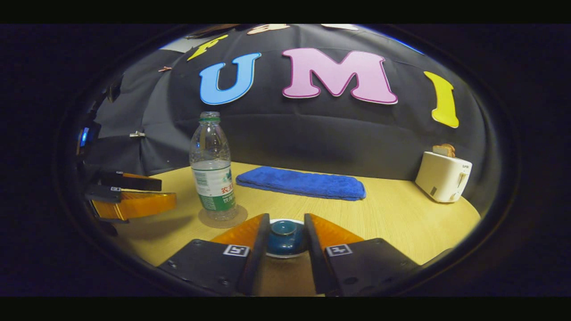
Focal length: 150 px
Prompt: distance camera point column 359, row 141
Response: 44.0 cm

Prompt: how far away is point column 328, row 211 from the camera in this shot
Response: 27.6 cm

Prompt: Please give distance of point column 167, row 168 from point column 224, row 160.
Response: 85.2 cm

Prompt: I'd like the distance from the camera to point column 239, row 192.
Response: 35.8 cm

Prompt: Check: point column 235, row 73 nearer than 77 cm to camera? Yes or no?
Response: Yes

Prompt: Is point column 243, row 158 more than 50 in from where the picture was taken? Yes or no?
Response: No

